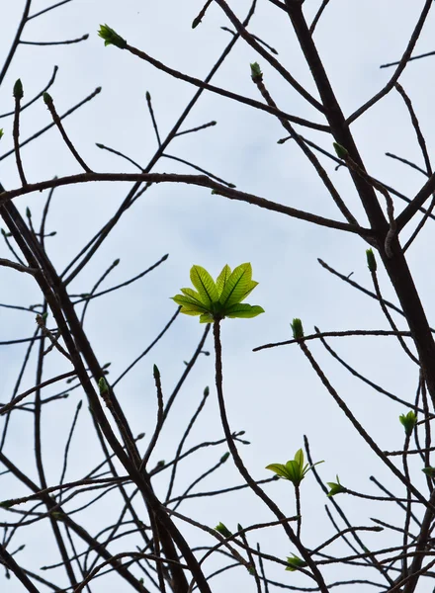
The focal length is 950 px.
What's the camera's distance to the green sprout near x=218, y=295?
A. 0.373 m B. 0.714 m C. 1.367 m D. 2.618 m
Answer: C
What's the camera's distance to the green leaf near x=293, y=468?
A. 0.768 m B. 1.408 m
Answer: B
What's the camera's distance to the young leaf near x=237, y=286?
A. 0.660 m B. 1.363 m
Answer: B
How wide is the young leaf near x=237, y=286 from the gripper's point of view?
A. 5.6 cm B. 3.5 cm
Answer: B
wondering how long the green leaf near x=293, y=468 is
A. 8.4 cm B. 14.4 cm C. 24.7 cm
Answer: A
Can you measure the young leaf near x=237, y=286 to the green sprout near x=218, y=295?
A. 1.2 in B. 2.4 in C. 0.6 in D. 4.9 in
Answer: A
